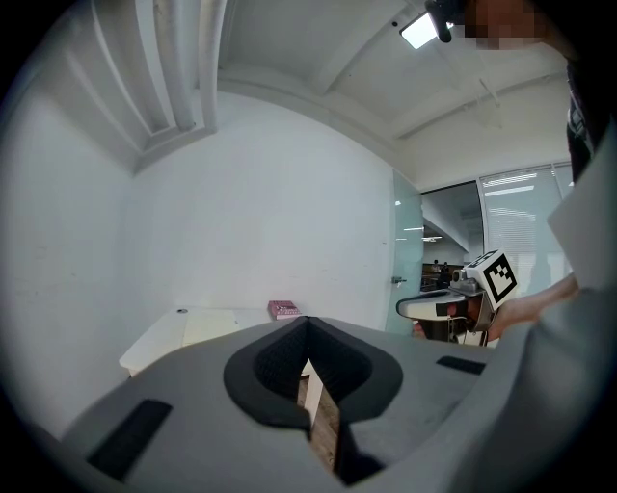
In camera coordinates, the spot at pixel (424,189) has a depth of 82.9 inches.
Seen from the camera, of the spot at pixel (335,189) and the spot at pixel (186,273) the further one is the spot at pixel (335,189).
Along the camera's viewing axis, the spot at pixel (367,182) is 58.9 inches out.
